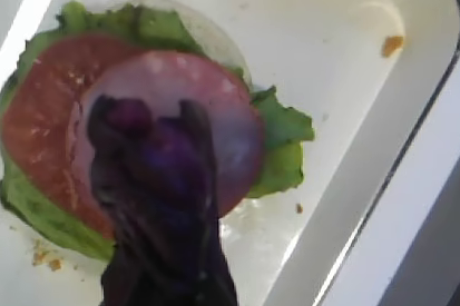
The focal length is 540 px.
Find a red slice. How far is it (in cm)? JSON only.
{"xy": [36, 119], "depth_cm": 18.9}
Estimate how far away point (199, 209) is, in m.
0.104
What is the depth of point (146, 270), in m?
0.108
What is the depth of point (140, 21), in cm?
19.6
